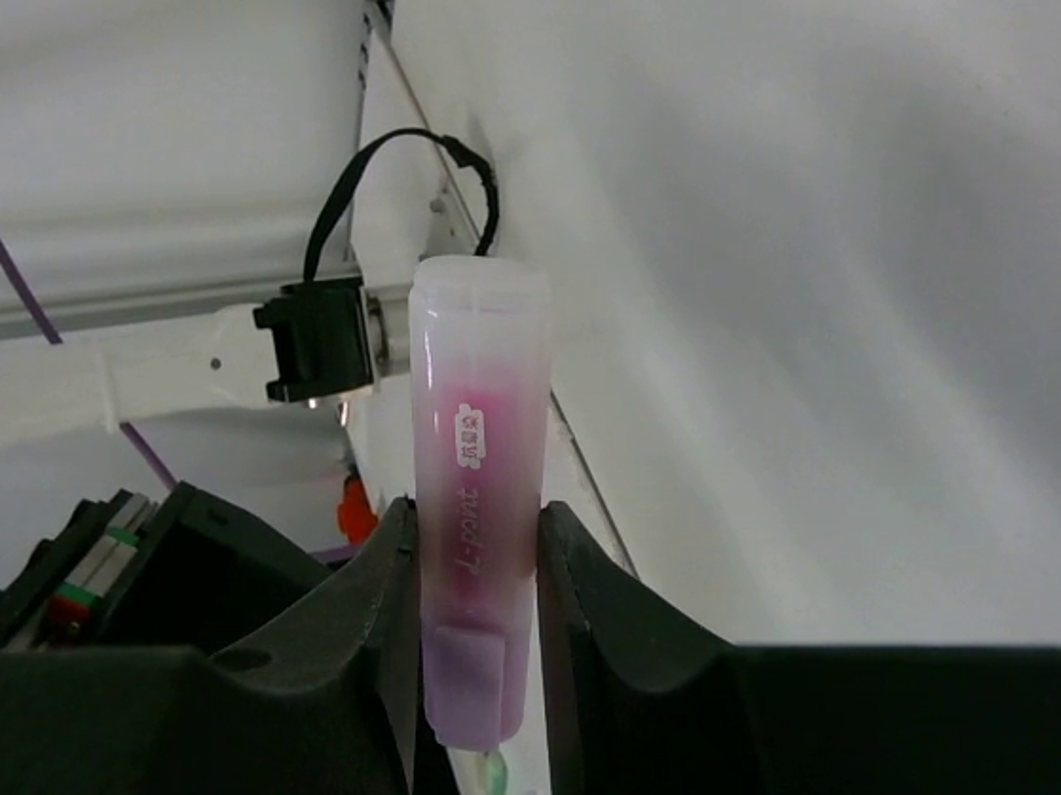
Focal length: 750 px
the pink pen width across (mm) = 23
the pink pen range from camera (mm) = 132
